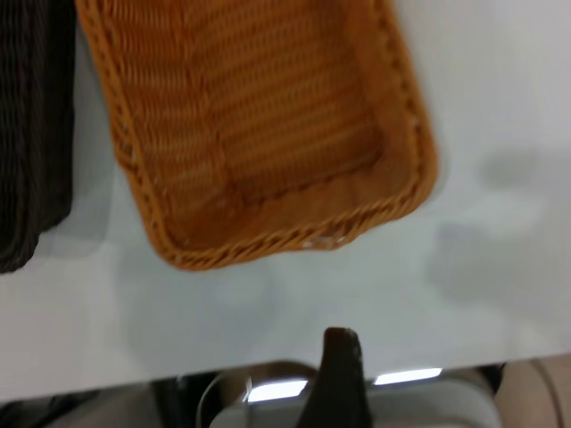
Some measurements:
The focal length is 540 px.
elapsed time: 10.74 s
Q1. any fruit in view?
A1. No, there's no fruit in view.

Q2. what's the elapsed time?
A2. The elapsed time is 10.74 s.

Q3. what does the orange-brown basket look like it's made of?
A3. It looks like woven wicker or a wicker-style plastic.

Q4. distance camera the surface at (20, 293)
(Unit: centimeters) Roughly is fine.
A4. 53

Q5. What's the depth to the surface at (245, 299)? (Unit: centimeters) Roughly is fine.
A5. 46

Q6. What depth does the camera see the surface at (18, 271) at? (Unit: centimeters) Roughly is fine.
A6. 53

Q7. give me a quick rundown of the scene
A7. An empty orange-brown woven basket sits on a white surface, with part of a dark one at the left edge. A dark gripper part pokes in at the bottom, where there are also some shiny, out-of-focus shapes past the edge of the surface.

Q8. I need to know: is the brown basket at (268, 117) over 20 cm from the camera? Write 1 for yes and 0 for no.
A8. 1

